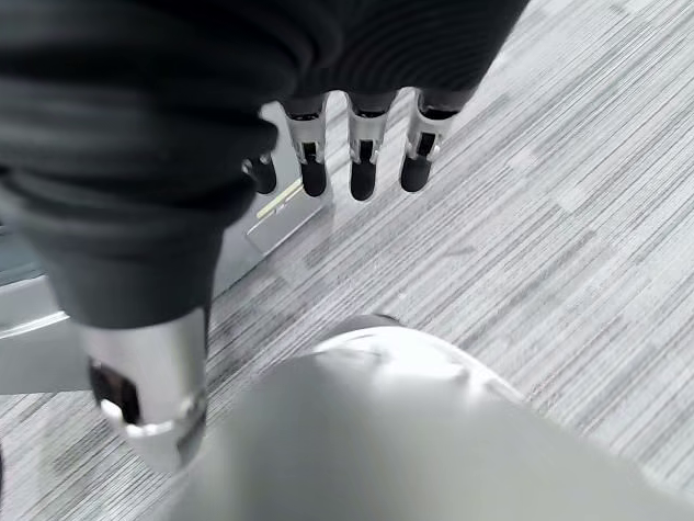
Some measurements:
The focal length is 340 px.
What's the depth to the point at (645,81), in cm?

62.8 cm

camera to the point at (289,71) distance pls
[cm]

6.1 cm

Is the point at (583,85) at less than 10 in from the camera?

No

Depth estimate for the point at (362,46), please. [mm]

71 mm

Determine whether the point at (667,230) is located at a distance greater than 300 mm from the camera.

Yes

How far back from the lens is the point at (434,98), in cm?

9.6 cm

